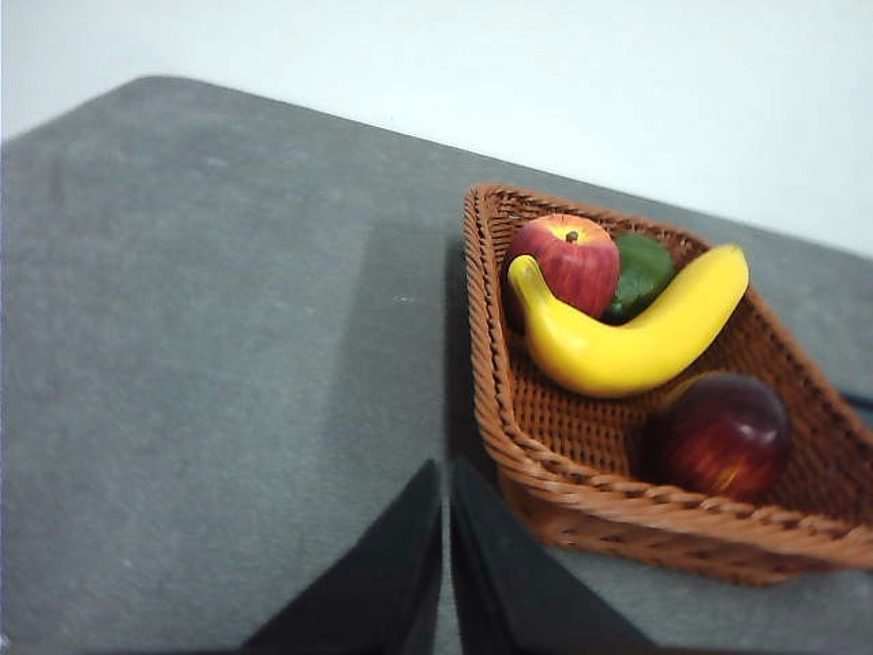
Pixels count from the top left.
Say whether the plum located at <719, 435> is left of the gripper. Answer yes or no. No
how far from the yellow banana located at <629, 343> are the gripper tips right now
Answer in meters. 0.226 meters
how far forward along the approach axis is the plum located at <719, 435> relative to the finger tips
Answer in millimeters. 127 millimeters
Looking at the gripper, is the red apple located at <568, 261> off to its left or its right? Right
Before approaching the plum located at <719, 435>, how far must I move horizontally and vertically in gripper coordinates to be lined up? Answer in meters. Right 0.115 meters; down 0.064 meters
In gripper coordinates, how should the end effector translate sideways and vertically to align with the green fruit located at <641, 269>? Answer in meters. Right 0.124 meters; down 0.033 meters
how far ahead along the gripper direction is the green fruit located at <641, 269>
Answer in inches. 11.1 inches
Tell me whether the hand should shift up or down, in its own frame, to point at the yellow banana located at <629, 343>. Down
